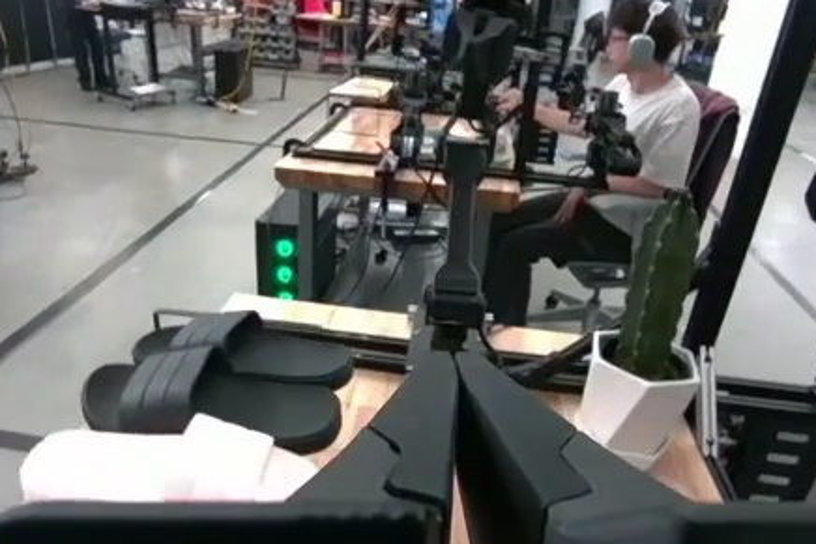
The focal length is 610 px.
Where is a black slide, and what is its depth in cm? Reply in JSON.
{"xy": [139, 400], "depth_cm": 56.3}
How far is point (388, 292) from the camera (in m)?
2.87
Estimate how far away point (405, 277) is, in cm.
302.2
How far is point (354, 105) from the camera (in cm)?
266.9
